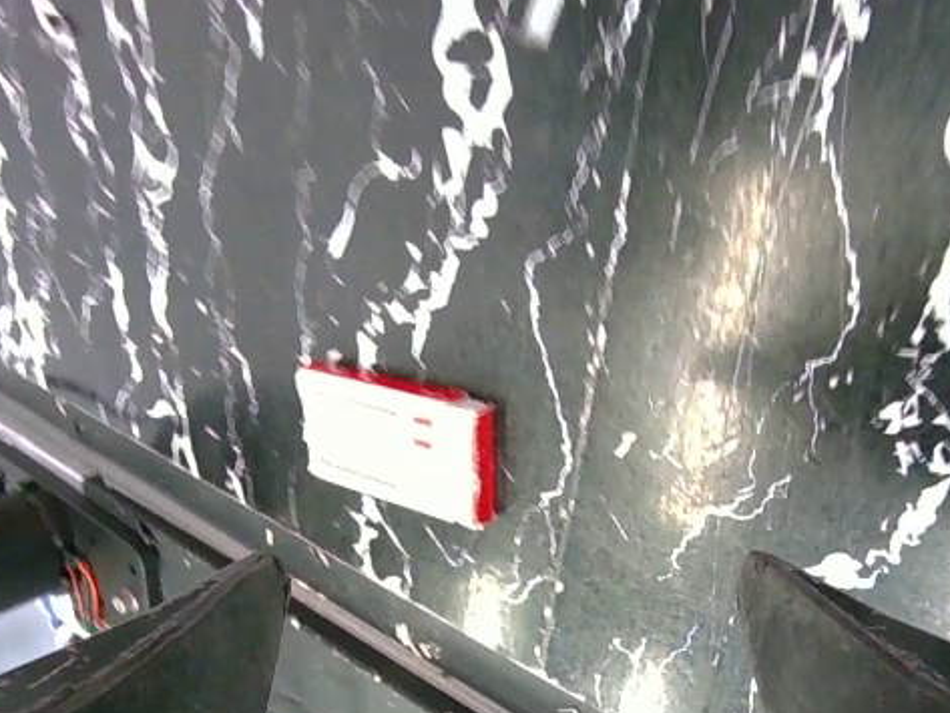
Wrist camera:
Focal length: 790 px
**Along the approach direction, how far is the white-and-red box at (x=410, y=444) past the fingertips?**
about 8.6 cm

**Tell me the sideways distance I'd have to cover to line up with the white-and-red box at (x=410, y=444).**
3.4 cm left

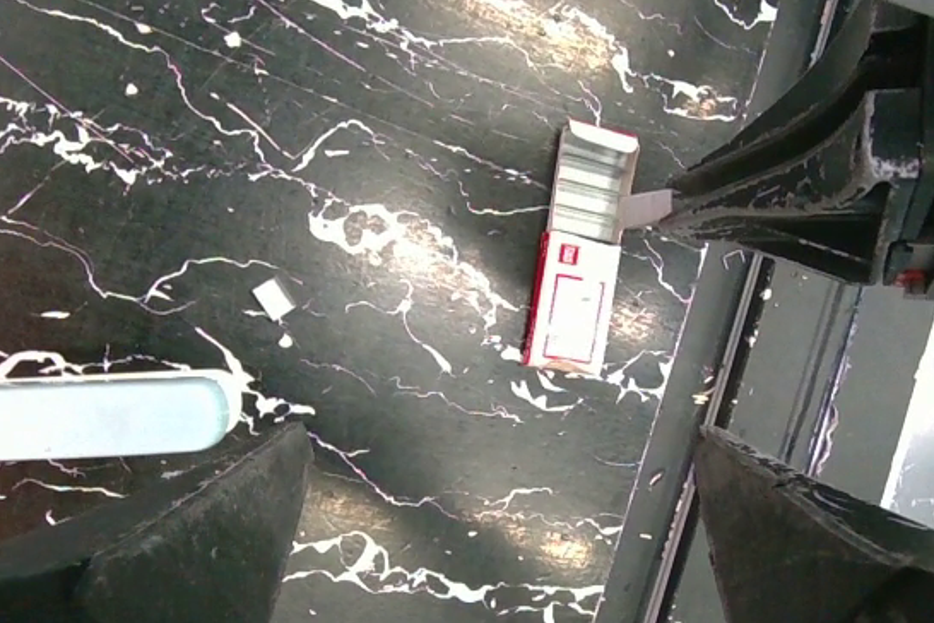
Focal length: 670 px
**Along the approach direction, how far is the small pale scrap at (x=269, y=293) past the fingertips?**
about 13.8 cm

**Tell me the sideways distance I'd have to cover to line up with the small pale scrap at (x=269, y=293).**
10.8 cm left

